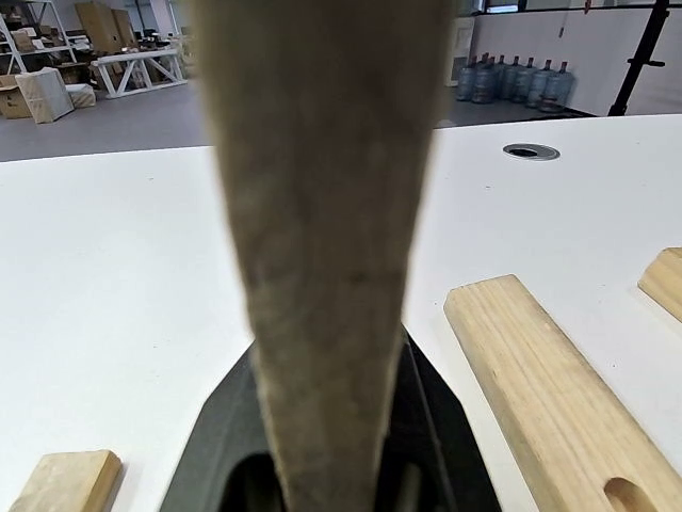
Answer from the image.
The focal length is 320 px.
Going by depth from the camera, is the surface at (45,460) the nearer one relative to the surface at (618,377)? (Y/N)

Y

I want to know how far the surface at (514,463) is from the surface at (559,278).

Around 0.111 m

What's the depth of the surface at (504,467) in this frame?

Around 0.106 m

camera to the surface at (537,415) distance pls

Around 0.098 m

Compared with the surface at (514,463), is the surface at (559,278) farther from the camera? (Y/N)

Y

